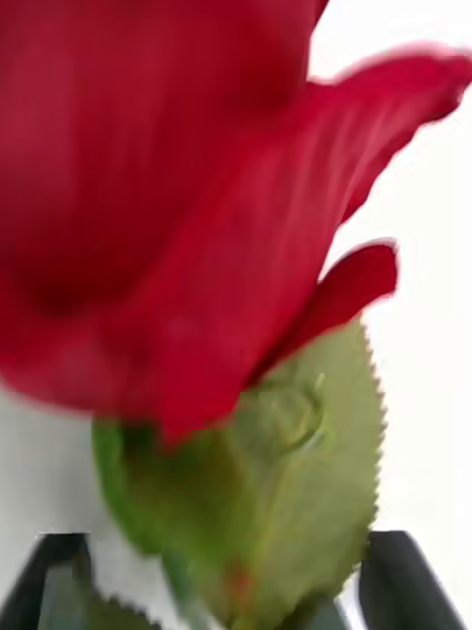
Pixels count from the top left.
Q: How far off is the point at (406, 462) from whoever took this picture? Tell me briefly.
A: Roughly 11.6 centimetres from the viewpoint.
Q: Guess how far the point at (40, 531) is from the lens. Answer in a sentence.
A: Its depth is about 10.7 centimetres.
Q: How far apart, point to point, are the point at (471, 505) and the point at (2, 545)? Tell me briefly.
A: Approximately 11.7 centimetres.
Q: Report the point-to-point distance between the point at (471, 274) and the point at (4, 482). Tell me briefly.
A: Close to 12.4 centimetres.
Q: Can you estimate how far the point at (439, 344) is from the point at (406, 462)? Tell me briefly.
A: Close to 3.1 centimetres.
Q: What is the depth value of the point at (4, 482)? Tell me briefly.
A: 10.6 centimetres, roughly.
